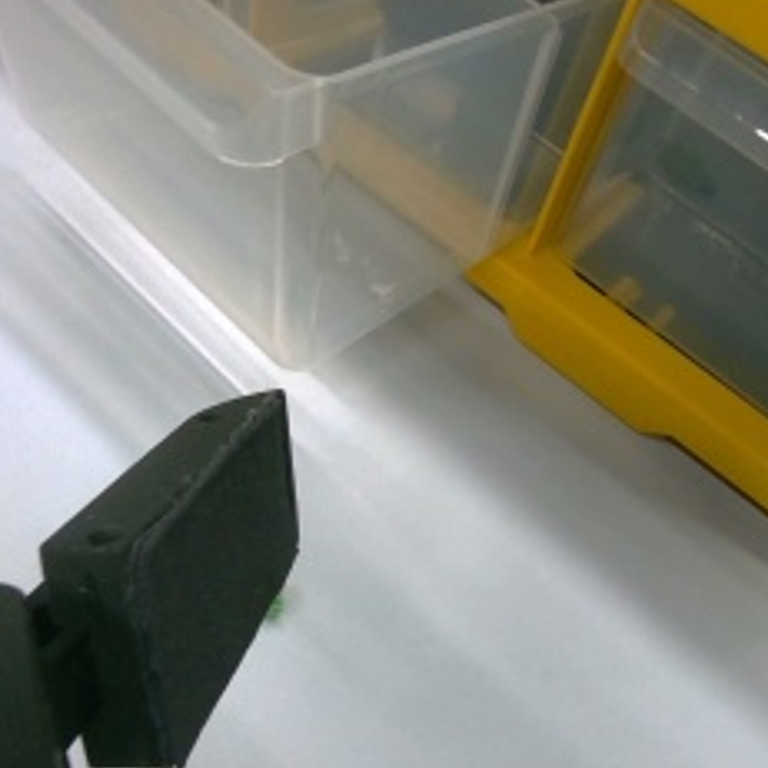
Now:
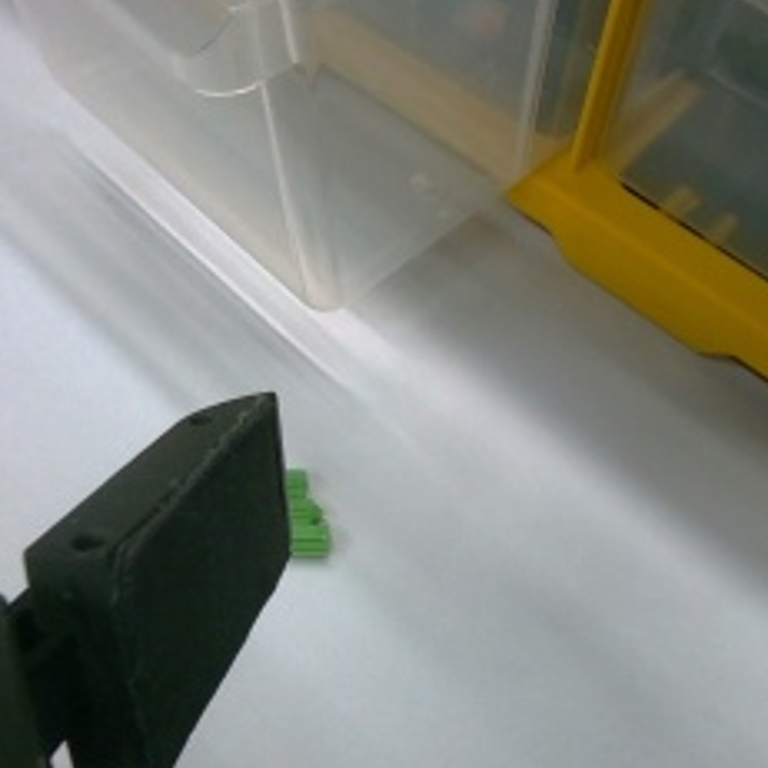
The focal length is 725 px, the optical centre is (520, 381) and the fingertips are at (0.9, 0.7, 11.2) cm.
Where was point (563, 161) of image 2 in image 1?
[521, 245]
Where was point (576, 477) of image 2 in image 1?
[525, 544]
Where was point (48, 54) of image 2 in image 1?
[21, 95]
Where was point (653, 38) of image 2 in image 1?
[612, 144]
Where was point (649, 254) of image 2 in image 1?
[597, 337]
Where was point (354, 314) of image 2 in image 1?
[314, 375]
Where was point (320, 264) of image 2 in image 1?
[299, 326]
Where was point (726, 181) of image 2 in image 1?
[665, 275]
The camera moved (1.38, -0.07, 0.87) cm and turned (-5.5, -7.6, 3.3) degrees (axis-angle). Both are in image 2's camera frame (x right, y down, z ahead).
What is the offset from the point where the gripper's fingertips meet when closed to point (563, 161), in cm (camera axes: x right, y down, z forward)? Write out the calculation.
Match in image 1: (521, 245)
Lens distortion: small
With the camera's turn undone = (521, 245) rotated by (5.5, 7.6, -3.3) degrees = (609, 167)
Parallax in x = 609 - 563 = 46 px
Pixels from centre = 609 - 520 = 89 px
Depth = (focal length * move right - pixels from centre * move ahead) / parallax = (725 * 1.38 - 89 * 0.87) / 46 = (1000.5 - 77.43) / 46 = 923.07 / 46 = 20.1 cm
Right of the camera = (x - centre x) * depth / focal length = (563 - 520) * 20.1 / 725 = 1.2 cm
Down from the camera = (y - centre y) * depth / focal length = (161 - 381) * 20.1 / 725 = -6.1 cm
Offset = (right, down, depth) - fingertips = (1.2, -6.1, 20.1) - (0.9, 0.7, 11.2) = (0.3, -6.8, 8.9) cm
Between the fingers? no
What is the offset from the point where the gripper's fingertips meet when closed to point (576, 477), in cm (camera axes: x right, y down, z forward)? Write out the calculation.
Match in image 1: (525, 544)
Lens distortion: small
With the camera's turn undone = (525, 544) rotated by (5.5, 7.6, -3.3) degrees = (628, 470)
Parallax in x = 628 - 576 = 52 px
Pixels from centre = 628 - 520 = 108 px
Depth = (focal length * move right - pixels from centre * move ahead) / parallax = (725 * 1.38 - 108 * 0.87) / 52 = (1000.5 - 93.96) / 52 = 906.54 / 52 = 17.4 cm
Right of the camera = (x - centre x) * depth / focal length = (576 - 520) * 17.4 / 725 = 1.3 cm
Down from the camera = (y - centre y) * depth / focal length = (477 - 381) * 17.4 / 725 = 2.3 cm
Offset = (right, down, depth) - fingertips = (1.3, 2.3, 17.4) - (0.9, 0.7, 11.2) = (0.4, 1.6, 6.2) cm
Between the fingers? no
